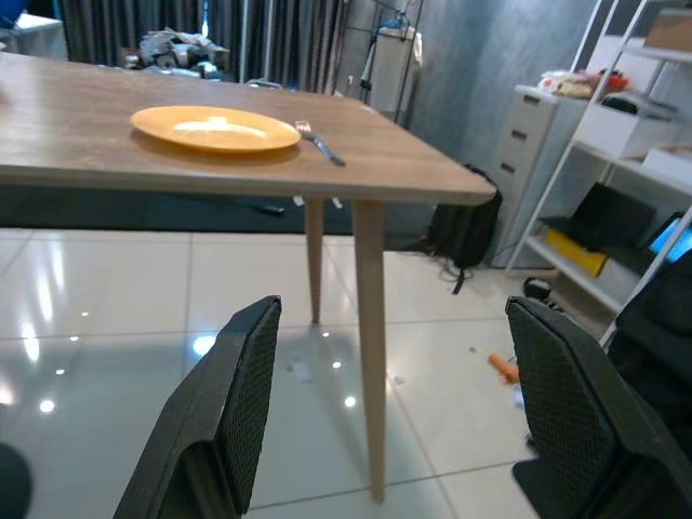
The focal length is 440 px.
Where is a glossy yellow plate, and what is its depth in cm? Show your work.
Position in the image: (214, 129)
Edges: (131, 118), (299, 139)
Size in pixels = sqrt((299 - 131)^2 + (139 - 118)^2) = 169 px
Actual size: about 21.9 cm
Depth = focal length * actual size / size in pixels = 440 * 21.9 / 169 = 57.0 cm
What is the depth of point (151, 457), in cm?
6.5
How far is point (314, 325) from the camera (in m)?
1.365
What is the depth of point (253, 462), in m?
0.087
